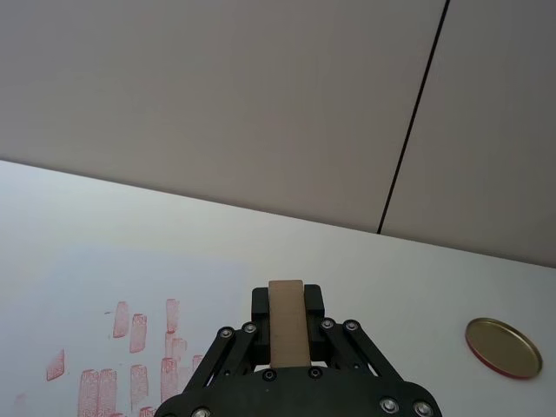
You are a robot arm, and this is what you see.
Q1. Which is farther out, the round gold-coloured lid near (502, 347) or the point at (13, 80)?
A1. point at (13, 80)

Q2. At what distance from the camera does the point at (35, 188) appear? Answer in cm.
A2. 46.9

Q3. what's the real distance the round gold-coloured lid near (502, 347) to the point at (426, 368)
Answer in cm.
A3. 9.8

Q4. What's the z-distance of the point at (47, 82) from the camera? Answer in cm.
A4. 49.3

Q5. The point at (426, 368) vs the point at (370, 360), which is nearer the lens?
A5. point at (370, 360)

